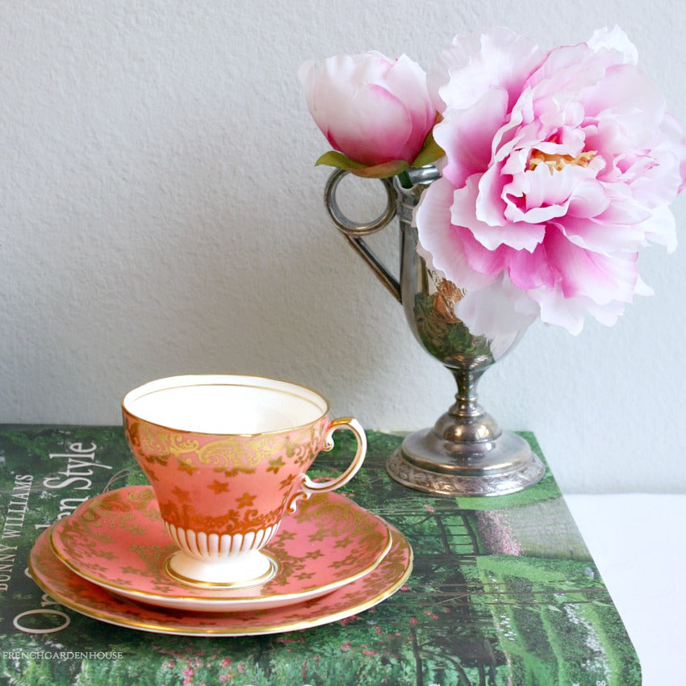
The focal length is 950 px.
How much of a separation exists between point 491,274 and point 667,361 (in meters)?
0.33

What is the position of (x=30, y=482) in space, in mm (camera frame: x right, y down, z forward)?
(-218, 97, 660)

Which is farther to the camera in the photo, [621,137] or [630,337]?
[630,337]

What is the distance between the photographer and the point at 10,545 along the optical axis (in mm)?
559

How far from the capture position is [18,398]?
2.63 ft

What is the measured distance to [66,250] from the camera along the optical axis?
0.77 metres

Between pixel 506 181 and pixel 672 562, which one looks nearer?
pixel 506 181

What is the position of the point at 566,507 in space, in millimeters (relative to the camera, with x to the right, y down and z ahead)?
(153, 113, 651)

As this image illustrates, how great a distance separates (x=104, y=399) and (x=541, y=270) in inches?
16.7

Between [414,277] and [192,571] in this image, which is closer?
[192,571]

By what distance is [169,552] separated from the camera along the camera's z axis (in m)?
0.53

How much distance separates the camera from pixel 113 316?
2.57 ft

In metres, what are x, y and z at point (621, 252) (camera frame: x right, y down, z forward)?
(0.16, -0.05, 0.54)

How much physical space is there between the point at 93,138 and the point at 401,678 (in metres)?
0.50

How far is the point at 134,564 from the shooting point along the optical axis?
50cm

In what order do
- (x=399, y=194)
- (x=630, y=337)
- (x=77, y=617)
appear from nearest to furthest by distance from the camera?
(x=77, y=617), (x=399, y=194), (x=630, y=337)

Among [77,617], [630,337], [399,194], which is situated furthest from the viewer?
[630,337]

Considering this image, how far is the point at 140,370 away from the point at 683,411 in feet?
1.53

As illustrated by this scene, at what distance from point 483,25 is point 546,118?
0.81 ft

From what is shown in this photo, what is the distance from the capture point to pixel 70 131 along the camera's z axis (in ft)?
2.45

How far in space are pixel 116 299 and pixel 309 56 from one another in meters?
0.25

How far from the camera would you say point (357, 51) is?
739 mm

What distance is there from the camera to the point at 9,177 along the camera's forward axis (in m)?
0.76
